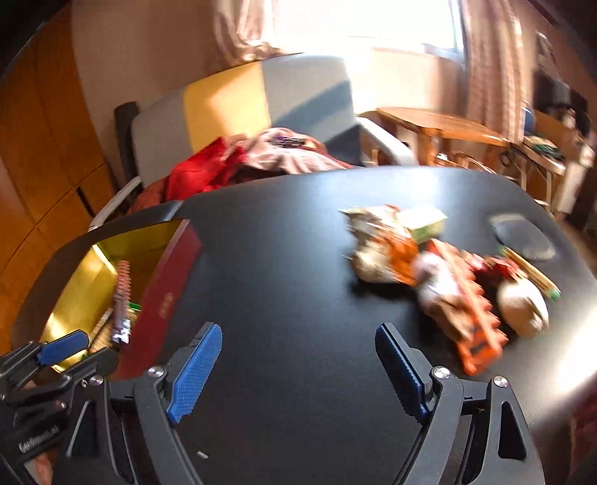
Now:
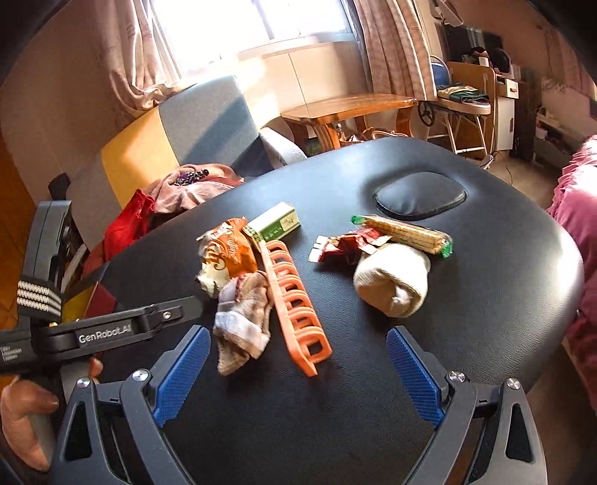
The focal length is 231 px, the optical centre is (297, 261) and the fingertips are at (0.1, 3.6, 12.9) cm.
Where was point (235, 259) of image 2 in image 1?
[399, 248]
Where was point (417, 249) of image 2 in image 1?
[537, 287]
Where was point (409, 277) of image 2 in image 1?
[541, 310]
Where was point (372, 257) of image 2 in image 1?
[520, 285]
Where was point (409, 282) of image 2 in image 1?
[542, 313]
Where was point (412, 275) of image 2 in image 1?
[542, 308]
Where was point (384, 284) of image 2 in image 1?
[527, 310]
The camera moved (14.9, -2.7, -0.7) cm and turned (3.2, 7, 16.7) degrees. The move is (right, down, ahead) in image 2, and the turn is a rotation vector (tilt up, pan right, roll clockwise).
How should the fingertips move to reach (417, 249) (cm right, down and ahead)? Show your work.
Match in image 1: (537, 287)
Lens distortion: too large to triangulate
Estimated depth ≈ 19.8 cm
Right of the camera ≈ 11.4 cm
Down from the camera ≈ -1.2 cm
Offset = (right, down, depth) − fingertips = (11.4, -1.2, 19.8) − (0.1, 3.6, 12.9) = (11.3, -4.8, 6.9) cm
Between the fingers? no
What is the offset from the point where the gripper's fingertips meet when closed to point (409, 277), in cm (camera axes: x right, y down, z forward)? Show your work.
Match in image 1: (541, 310)
Lens distortion: too large to triangulate
Estimated depth ≈ 16.2 cm
Right of the camera ≈ 8.6 cm
Down from the camera ≈ 1.2 cm
Offset = (right, down, depth) − fingertips = (8.6, 1.2, 16.2) − (0.1, 3.6, 12.9) = (8.5, -2.4, 3.3) cm
Between the fingers? no
